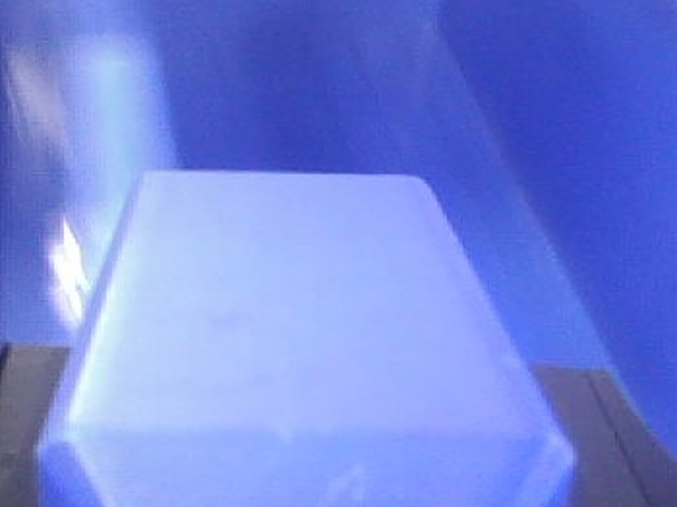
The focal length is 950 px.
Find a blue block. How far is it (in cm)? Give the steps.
Location: (306, 459)
Endpoints: (41, 449), (569, 449)
Apparent span = 569 - 41 = 528 px
Physical span: about 4.2 cm
Distance = focal length * physical span / apparent span = 950 * 4.2 / 528 = 7.6 cm
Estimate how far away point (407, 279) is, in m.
0.106
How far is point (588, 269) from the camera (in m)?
0.456
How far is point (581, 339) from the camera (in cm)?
45.1
